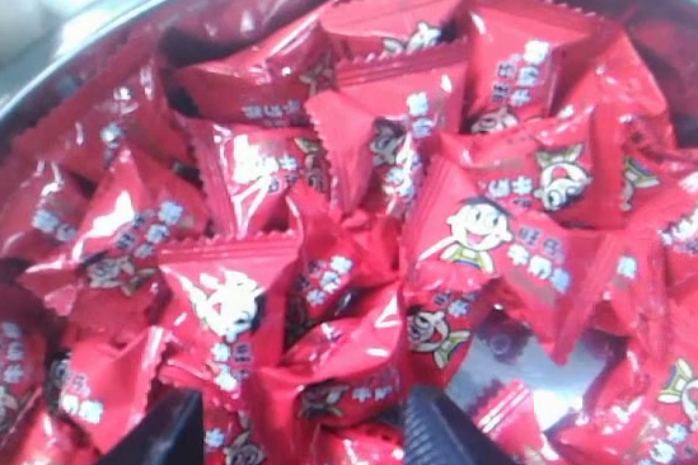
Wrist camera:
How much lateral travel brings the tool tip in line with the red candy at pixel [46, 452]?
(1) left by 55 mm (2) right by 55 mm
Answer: 1
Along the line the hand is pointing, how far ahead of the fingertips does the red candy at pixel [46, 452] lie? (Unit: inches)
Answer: 0.4 in
